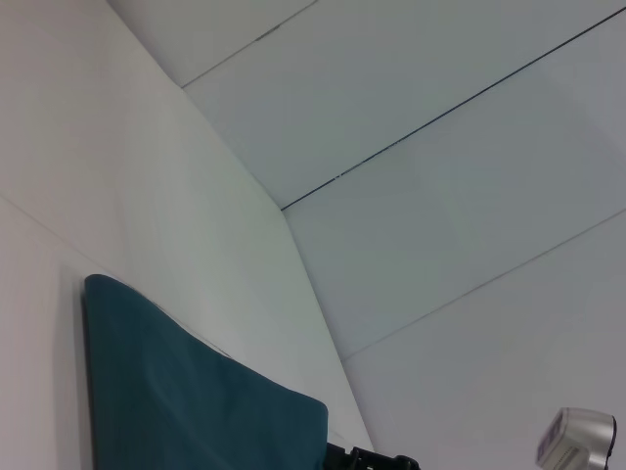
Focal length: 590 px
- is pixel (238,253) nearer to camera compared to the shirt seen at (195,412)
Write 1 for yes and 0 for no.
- 0
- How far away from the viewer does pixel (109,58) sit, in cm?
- roughly 74.9 centimeters
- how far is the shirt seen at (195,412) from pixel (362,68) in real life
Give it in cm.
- roughly 79.7 centimeters
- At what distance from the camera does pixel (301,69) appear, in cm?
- roughly 106.1 centimeters
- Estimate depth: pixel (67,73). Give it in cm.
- roughly 59.8 centimeters
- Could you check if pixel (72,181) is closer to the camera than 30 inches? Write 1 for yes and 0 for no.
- 1
